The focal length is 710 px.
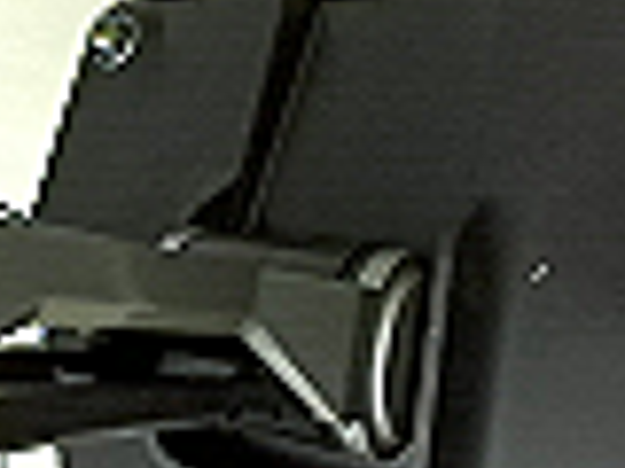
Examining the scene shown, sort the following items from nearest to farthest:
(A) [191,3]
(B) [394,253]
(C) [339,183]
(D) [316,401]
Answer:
(D) [316,401] < (B) [394,253] < (C) [339,183] < (A) [191,3]

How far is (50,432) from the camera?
0.901 ft

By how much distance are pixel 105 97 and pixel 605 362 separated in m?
0.486

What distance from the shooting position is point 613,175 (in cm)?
41.4

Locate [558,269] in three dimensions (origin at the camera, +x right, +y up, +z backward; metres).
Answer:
(0.148, -0.021, -0.413)

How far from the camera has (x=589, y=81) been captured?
0.432m

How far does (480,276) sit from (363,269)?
7.8cm

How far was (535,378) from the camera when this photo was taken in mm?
402

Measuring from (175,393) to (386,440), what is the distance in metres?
0.121

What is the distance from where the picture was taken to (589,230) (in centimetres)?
41.1

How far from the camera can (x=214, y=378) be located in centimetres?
36.2

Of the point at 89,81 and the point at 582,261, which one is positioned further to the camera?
the point at 89,81

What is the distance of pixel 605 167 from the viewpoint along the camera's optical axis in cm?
41.7

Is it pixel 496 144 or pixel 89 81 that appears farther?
pixel 89 81

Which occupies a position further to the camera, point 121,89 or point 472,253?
point 121,89

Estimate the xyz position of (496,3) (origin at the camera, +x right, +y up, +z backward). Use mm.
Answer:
(142, 178, -529)

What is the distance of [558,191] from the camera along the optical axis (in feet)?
1.392

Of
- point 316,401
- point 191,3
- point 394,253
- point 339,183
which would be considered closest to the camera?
point 316,401

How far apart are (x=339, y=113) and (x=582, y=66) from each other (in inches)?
7.84

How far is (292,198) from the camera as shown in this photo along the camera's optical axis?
21.99 inches

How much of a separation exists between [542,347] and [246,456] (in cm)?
22.6

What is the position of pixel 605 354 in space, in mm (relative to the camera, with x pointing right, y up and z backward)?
(167, -69, -390)

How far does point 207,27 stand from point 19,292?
1.419ft
